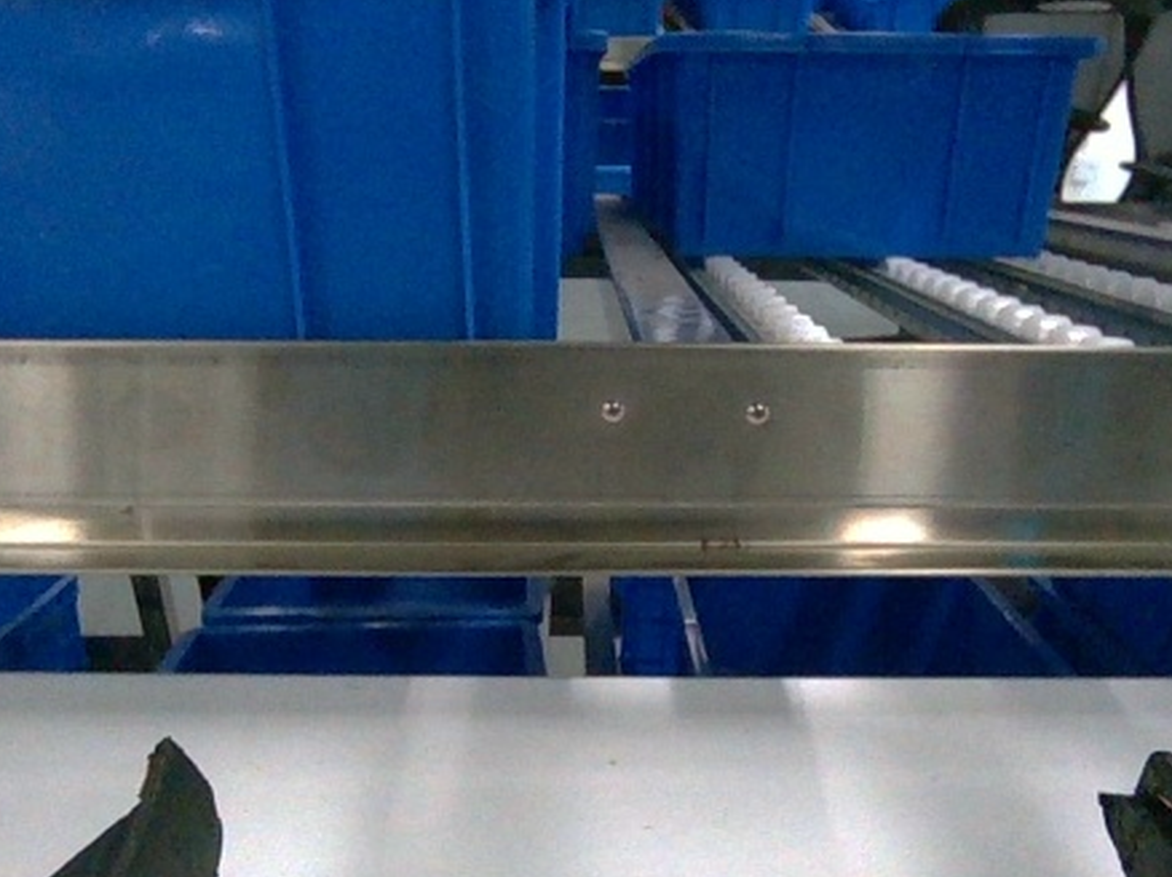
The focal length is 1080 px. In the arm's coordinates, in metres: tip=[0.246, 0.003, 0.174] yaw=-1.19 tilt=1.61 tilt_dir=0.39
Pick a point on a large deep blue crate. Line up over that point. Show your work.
Large deep blue crate: pixel (127, 137)
Where the gripper would land: below the picture
Gap right in the picture ≈ -0.174 m
Gap up in the picture ≈ 0.345 m
Picture right, in the arm's axes = (cos(yaw), sin(yaw)) = (cos(-1.19), sin(-1.19)) = (0.372, -0.928)
Picture up, in the arm's axes = (-sin(yaw), cos(yaw)) = (0.928, 0.372)
Move = gap right × picture right + gap up × picture up = -0.174 × (0.372, -0.928) + 0.345 × (0.928, 0.372) = (0.255, 0.290) m
Goal = tip + move = (0.246, 0.003) + (0.255, 0.290) = (0.501, 0.293) m
Distance to move = √(0.255² + 0.290²) = 0.386 m
Lined up before moving (within 0.02 m)? 0.386 ≥ 0.02, so no
